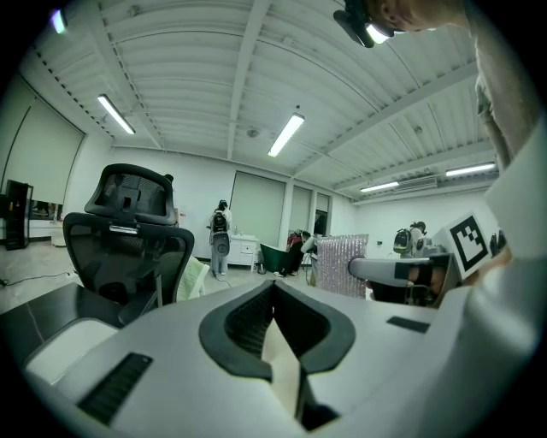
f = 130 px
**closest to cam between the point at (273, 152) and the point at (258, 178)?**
point at (273, 152)

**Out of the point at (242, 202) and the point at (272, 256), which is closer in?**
point at (272, 256)

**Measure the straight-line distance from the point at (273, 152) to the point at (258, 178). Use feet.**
4.6

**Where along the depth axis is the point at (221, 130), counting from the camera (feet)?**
7.5

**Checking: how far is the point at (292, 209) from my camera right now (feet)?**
13.2

